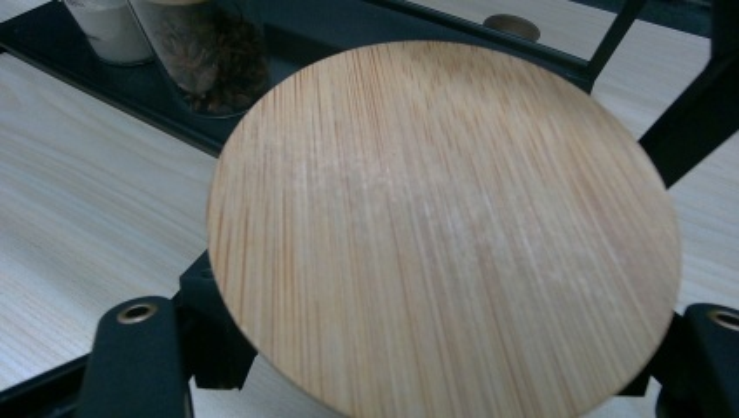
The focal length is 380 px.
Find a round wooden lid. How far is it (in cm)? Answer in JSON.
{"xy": [445, 239], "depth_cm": 6.7}
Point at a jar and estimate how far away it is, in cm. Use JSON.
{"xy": [204, 32], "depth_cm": 19.4}
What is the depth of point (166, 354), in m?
0.061
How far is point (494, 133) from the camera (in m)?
0.079
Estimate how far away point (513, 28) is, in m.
0.337
